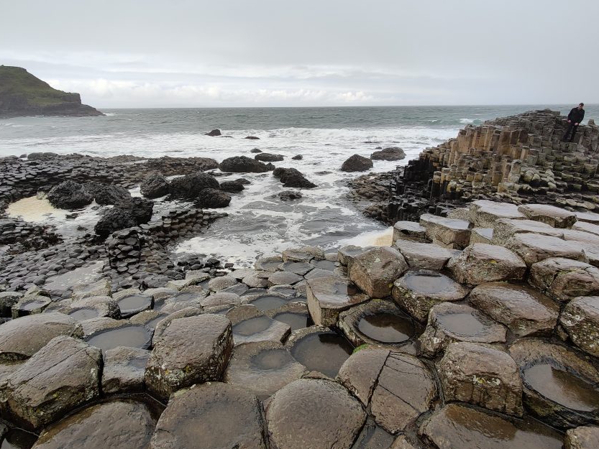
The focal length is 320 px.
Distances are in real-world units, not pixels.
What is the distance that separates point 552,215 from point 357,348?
410cm

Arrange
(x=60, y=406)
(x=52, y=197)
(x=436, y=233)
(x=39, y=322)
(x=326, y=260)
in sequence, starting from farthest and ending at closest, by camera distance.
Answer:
(x=52, y=197)
(x=326, y=260)
(x=436, y=233)
(x=39, y=322)
(x=60, y=406)

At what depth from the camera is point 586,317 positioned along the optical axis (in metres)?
2.58

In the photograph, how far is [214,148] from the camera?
29.7 metres

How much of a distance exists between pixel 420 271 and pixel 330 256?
3.57 meters

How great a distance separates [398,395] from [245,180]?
50.0 feet

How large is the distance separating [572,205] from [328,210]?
7834 millimetres

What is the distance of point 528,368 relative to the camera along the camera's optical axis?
252cm

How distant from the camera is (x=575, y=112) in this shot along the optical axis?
1410 centimetres

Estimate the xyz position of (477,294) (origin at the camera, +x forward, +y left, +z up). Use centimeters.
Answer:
(317, -178, -69)

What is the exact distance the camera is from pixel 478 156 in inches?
509

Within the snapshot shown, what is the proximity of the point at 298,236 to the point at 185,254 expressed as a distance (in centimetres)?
352

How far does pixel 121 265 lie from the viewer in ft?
28.0

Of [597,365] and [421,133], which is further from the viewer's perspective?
[421,133]

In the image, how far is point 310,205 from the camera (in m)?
13.7

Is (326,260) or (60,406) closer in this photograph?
(60,406)

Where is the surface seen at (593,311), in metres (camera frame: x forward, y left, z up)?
(2.60, -2.40, -0.70)

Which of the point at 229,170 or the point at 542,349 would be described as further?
the point at 229,170

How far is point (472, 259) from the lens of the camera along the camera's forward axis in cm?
350

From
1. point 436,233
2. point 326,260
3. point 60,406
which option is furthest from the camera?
point 326,260

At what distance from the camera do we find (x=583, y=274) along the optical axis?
292cm

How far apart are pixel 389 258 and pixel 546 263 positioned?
1.55m

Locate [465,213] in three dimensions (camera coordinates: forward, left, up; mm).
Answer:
(6406, -3393, 253)
